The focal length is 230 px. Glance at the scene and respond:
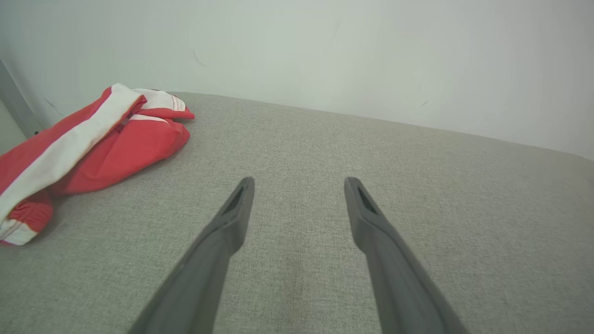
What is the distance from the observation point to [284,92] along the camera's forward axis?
0.56 meters

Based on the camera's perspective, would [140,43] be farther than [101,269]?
Yes

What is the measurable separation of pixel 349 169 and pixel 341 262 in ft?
0.38

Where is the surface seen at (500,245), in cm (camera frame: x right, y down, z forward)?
(19.9, 8.3, 21.0)

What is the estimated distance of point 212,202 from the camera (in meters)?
0.21

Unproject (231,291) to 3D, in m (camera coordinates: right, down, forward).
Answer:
(-0.045, 0.093, 0.157)

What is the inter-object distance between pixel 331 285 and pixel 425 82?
534 mm

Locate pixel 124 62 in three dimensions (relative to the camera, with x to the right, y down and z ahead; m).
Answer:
(-0.414, -0.237, 0.531)

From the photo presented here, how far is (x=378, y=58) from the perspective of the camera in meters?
0.50

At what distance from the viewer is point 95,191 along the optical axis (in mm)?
206

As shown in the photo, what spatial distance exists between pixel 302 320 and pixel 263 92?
0.50m

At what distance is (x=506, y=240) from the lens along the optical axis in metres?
0.22

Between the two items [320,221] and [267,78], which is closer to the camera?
[320,221]

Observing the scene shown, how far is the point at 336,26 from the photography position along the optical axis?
0.47 meters

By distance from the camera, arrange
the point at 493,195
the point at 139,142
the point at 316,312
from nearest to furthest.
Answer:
the point at 316,312 < the point at 139,142 < the point at 493,195

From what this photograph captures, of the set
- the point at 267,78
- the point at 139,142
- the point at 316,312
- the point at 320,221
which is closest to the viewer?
the point at 316,312

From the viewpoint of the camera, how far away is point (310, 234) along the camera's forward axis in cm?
19.5

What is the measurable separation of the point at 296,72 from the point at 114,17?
0.42 m

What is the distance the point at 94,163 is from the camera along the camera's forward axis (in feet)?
0.67

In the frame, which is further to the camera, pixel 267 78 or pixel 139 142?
pixel 267 78

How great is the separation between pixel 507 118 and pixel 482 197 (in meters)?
0.48

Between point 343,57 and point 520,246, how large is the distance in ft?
1.46

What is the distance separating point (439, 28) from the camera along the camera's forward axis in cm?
46.0
